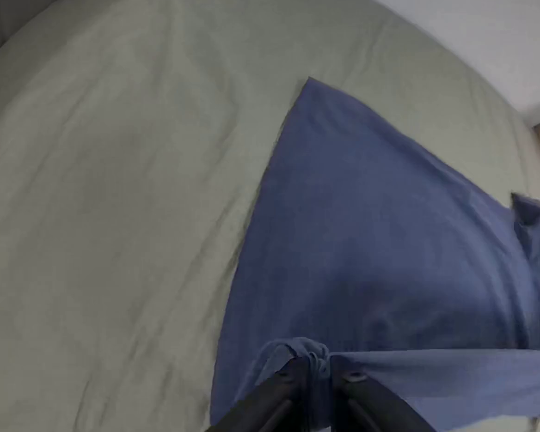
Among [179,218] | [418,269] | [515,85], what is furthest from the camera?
[515,85]

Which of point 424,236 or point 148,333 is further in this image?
point 424,236

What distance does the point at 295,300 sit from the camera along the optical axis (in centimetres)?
19.3

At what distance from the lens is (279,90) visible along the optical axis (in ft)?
0.911

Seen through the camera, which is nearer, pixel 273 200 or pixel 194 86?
pixel 273 200

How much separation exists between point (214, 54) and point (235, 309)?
281 mm

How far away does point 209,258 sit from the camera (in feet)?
0.636

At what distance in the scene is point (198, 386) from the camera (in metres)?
0.156

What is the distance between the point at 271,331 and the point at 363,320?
80mm

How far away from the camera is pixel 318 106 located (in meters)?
0.281

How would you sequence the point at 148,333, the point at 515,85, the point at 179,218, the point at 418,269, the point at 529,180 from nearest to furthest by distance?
the point at 148,333
the point at 179,218
the point at 418,269
the point at 529,180
the point at 515,85

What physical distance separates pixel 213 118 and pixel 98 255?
0.513ft

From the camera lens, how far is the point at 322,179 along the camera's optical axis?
0.794 ft

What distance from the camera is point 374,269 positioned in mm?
218

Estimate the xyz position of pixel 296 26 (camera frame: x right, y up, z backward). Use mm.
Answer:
(26, 301, -348)

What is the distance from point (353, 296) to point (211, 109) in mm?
219

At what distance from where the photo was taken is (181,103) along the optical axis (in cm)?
24.2

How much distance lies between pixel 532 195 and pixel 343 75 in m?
0.531

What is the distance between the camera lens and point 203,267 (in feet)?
0.625

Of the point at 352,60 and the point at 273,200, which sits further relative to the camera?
the point at 352,60

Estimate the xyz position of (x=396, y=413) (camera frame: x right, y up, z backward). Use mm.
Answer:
(34, -56, -54)

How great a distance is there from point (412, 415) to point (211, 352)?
0.148 metres

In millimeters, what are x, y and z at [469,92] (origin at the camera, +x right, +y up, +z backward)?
(461, 327, -471)
